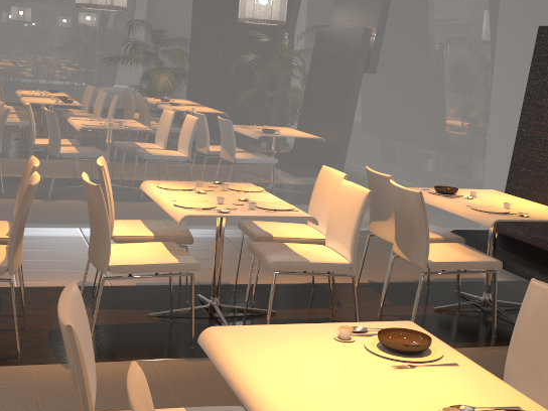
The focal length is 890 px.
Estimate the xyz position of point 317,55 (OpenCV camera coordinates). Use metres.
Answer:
(0.39, -1.33, 7.82)

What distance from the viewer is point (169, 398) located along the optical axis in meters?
4.20

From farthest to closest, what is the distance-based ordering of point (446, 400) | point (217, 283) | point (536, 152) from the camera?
point (536, 152), point (217, 283), point (446, 400)

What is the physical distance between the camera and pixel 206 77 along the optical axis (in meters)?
7.53

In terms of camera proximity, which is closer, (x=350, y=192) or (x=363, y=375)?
(x=363, y=375)

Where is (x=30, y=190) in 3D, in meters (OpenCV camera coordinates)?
(-1.21, -0.07, 4.44)

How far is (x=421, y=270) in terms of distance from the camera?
7115 millimetres

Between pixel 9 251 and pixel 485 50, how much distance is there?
539cm

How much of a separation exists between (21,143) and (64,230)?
2.80ft

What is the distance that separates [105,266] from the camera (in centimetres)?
465

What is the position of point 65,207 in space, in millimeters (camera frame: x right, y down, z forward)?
(-1707, 8, 7356)

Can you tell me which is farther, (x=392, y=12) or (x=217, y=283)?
(x=392, y=12)

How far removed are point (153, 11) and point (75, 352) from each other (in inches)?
210

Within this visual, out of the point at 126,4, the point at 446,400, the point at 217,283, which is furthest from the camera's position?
the point at 126,4

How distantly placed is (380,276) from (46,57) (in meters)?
3.15

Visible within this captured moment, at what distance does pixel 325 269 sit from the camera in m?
5.08

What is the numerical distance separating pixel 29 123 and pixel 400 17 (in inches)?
134

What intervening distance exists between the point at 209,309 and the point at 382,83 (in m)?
3.42

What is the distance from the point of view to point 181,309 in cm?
543

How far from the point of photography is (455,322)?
5.75 m

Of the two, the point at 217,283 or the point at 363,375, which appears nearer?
the point at 363,375

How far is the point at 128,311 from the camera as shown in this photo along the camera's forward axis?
5442 mm

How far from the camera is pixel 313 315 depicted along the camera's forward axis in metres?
5.66
